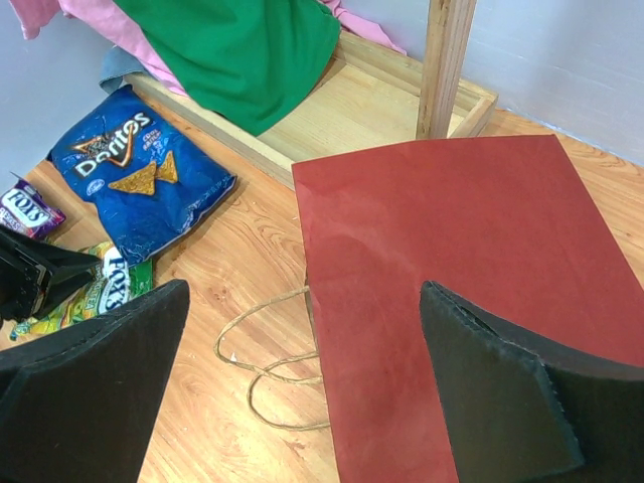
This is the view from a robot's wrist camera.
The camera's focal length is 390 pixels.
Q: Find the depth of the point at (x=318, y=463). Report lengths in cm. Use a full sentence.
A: The range from the camera to the point at (x=318, y=463) is 39.2 cm.
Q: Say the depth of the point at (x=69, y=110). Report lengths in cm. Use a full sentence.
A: From the lens, the point at (x=69, y=110) is about 66.7 cm away.
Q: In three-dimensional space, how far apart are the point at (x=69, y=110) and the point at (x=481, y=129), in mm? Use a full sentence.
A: The segment joining the point at (x=69, y=110) and the point at (x=481, y=129) has a length of 666 mm.
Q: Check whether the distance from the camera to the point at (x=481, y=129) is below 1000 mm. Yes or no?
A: Yes.
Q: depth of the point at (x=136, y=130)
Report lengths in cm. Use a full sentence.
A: In this image, the depth of the point at (x=136, y=130) is roughly 58.5 cm.
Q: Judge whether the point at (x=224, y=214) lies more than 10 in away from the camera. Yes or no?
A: Yes.
